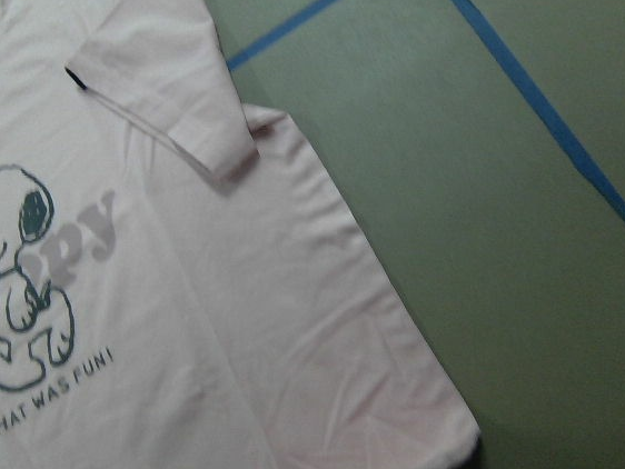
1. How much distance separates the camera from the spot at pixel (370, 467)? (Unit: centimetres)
28.9 cm
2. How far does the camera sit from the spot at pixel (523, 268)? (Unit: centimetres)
29.4 cm
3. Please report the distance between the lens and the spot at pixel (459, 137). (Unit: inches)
12.5 in
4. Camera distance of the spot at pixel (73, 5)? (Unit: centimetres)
42.2 cm
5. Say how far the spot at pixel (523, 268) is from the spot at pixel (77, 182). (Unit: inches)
12.4 in
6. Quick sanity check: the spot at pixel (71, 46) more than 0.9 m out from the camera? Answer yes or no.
no
